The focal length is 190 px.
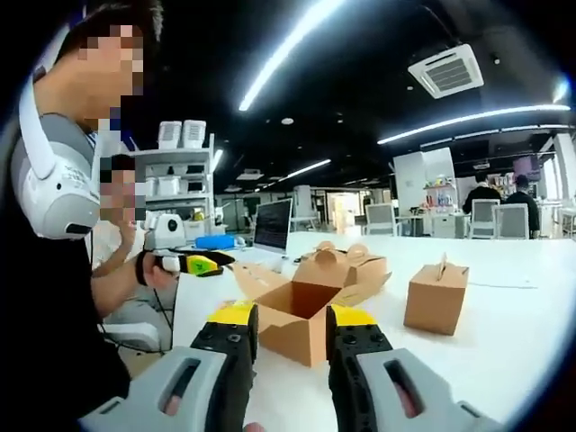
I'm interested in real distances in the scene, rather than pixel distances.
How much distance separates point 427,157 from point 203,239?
434.9 cm

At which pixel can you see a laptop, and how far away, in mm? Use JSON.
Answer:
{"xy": [273, 229], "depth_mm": 910}

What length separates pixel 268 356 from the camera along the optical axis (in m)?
0.215

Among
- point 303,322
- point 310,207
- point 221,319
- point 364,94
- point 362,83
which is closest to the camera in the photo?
point 221,319

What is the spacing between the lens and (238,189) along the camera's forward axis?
5.646m

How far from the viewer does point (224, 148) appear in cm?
399.1

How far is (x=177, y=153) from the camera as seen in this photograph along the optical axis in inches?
73.54

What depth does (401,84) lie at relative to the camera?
6.117 ft

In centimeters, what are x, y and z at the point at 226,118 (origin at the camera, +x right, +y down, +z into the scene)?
(-113.9, -174.4, 286.8)

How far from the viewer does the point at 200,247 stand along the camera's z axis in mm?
1105

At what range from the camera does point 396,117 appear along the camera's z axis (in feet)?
9.209

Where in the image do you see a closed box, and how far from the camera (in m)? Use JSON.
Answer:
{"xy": [435, 299], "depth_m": 0.199}

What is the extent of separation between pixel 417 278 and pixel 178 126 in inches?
103.34

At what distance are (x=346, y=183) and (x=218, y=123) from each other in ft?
12.533

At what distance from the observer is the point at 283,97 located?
248.9cm

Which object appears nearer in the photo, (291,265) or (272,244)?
(291,265)

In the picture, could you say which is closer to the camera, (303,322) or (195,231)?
(303,322)

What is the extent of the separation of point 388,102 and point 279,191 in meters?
3.970

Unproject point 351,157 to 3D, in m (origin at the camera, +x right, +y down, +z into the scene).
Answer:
(1.691, -1.675, 4.958)
